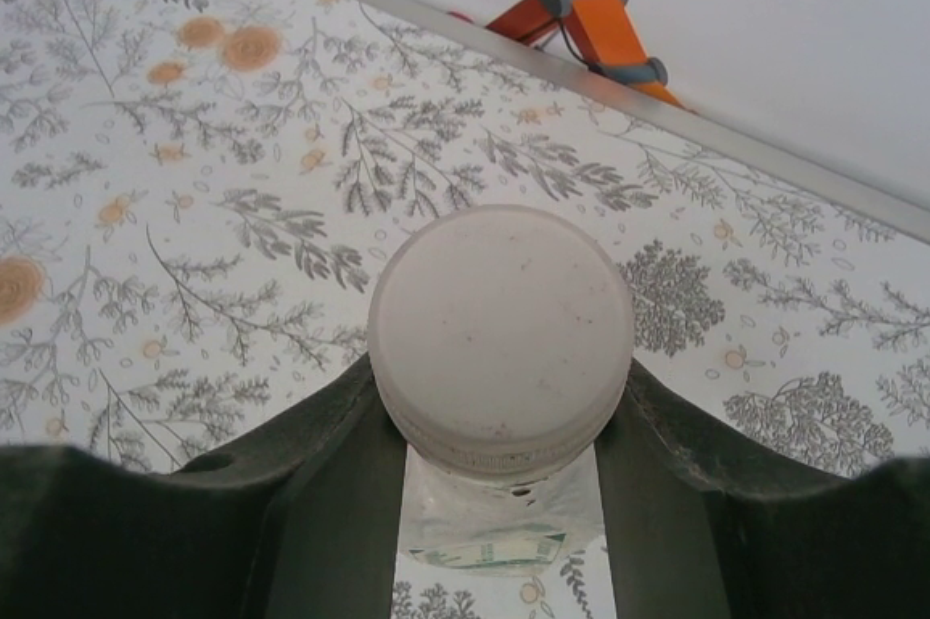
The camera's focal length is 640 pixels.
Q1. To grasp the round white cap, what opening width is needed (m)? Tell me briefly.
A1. About 0.041 m, judging by the image.

